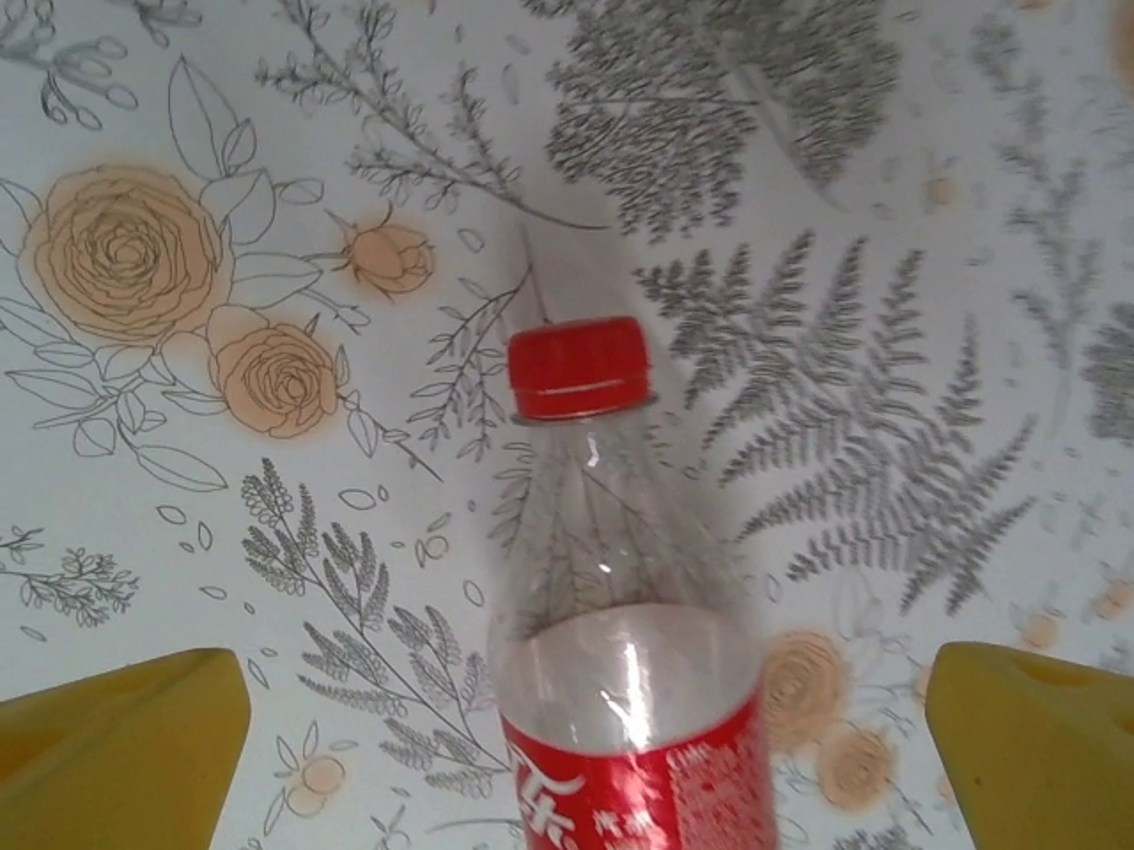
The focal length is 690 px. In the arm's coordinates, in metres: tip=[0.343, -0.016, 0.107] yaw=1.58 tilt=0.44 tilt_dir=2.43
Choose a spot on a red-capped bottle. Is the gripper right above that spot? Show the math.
Red-capped bottle: at (624, 647)
Going straight down, the gripper lands at: (477, 516)
Error right in the picture ≈ 0.023 m
Error up in the picture ≈ -0.018 m
Picture right, in the arm's axes = (cos(yaw), sin(yaw)) = (cos(1.58), sin(1.58)) = (-0.009, 1.000)
Picture up, in the arm's axes = (-sin(yaw), cos(yaw)) = (-1.000, -0.009)
Move = error right × picture right + error up × picture up = 0.023 × (-0.009, 1.000) + (-0.018) × (-1.000, -0.009) = (0.018, 0.023) m
Goal = tip + move = (0.343, -0.016) + (0.018, 0.023) = (0.361, 0.007) m
Distance to move = √(0.018² + 0.023²) = 0.029 m
Lined up (within 0.02 m)? 0.029 ≥ 0.02, so no
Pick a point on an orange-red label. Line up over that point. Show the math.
Orange-red label: at (695, 792)
Going straight down, the gripper lands at: (477, 516)
Error right in the picture ≈ 0.033 m
Error up in the picture ≈ -0.044 m
Picture right, in the arm's axes = (cos(yaw), sin(yaw)) = (cos(1.58), sin(1.58)) = (-0.009, 1.000)
Picture up, in the arm's axes = (-sin(yaw), cos(yaw)) = (-1.000, -0.009)
Move = error right × picture right + error up × picture up = 0.033 × (-0.009, 1.000) + (-0.044) × (-1.000, -0.009) = (0.044, 0.033) m
Goal = tip + move = (0.343, -0.016) + (0.044, 0.033) = (0.387, 0.017) m
Distance to move = √(0.044² + 0.033²) = 0.055 m
Lined up to begin with (within 0.02 m)? 0.055 ≥ 0.02, so no
